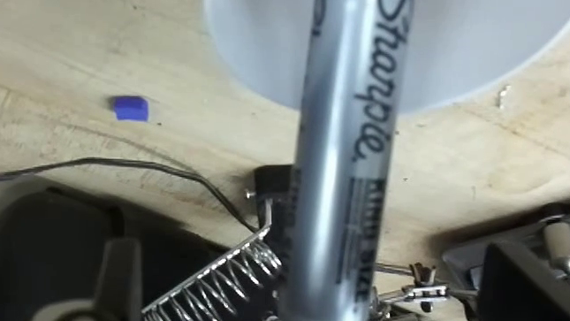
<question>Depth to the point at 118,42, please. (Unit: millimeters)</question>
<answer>254 mm</answer>
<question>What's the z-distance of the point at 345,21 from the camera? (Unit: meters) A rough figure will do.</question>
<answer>0.14 m</answer>
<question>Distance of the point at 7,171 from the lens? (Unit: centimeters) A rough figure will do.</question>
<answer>33 cm</answer>
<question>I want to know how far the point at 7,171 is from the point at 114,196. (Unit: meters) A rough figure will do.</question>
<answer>0.06 m</answer>
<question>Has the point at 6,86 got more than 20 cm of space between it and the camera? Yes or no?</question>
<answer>yes</answer>
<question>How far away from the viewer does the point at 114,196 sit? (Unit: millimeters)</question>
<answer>355 mm</answer>
